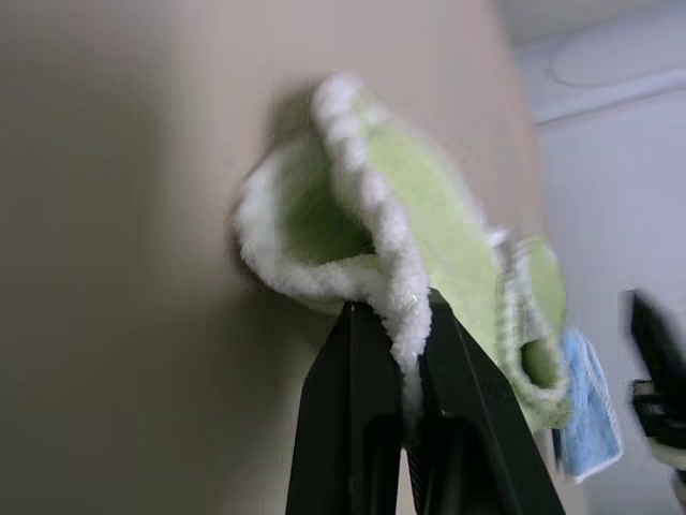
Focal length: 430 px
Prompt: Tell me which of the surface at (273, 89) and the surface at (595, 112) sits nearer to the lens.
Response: The surface at (273, 89).

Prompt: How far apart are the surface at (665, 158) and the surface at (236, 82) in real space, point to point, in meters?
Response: Around 1.025 meters.

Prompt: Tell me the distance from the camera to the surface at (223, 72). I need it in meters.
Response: Around 0.102 meters.

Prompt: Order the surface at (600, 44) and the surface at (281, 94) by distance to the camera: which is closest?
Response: The surface at (281, 94).

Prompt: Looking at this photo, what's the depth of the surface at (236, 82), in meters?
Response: Around 0.106 meters.

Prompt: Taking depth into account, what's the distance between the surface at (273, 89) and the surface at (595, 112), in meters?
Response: Around 0.996 meters.

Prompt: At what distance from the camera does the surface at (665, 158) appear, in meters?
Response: Around 0.852 meters.

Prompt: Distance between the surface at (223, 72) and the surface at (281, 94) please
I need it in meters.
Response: Around 0.021 meters.

